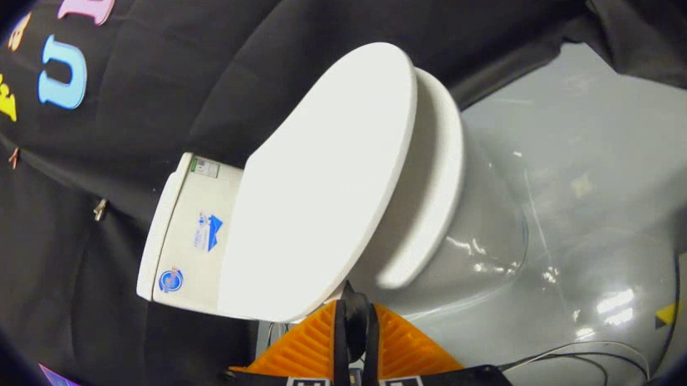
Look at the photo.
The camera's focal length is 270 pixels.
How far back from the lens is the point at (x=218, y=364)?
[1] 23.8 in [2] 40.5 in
[2]
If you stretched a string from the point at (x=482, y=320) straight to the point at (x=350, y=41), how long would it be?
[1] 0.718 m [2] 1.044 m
[1]
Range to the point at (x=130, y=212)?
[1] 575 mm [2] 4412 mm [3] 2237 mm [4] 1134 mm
[4]
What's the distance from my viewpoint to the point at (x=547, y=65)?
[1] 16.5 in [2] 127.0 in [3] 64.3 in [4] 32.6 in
[1]
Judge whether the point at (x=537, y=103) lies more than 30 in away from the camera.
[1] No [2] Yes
[1]
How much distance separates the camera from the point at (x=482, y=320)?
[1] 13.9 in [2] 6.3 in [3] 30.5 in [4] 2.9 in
[1]
